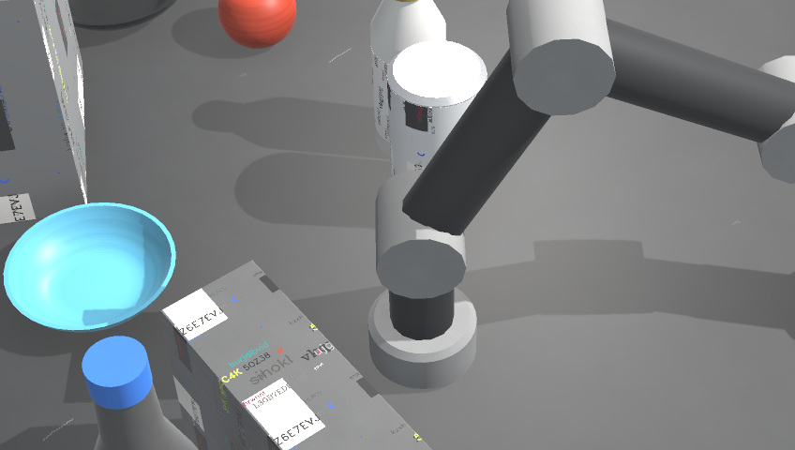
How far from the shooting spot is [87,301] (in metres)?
1.03

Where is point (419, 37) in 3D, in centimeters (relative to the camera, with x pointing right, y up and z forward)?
(1.5, 12.8, 103.9)

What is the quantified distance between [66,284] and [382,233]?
0.26 metres

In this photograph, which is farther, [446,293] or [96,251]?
[96,251]

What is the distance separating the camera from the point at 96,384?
0.69 meters

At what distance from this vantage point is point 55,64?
3.359 ft

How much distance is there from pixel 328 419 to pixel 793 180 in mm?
332

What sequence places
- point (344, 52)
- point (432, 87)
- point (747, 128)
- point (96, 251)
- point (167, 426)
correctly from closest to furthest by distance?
point (167, 426), point (747, 128), point (432, 87), point (96, 251), point (344, 52)

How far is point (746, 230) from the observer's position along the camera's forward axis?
41.75 inches

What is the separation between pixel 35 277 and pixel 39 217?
6.5cm

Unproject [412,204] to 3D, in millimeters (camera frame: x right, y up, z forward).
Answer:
(8, 12, 887)

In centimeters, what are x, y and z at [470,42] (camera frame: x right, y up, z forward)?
(5.8, 14.5, 120.9)

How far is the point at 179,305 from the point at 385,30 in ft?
0.96

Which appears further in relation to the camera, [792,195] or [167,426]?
[792,195]

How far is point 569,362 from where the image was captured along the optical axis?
98.5 centimetres

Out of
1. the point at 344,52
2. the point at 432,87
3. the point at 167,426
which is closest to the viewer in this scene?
the point at 167,426

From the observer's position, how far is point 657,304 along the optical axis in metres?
1.02

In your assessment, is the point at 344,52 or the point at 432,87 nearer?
the point at 432,87

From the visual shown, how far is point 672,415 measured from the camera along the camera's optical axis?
3.128ft

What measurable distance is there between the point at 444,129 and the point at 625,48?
0.21 meters

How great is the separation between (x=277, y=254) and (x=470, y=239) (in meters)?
0.13

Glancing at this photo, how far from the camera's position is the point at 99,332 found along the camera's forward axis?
1.01m

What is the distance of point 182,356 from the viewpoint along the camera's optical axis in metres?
0.84
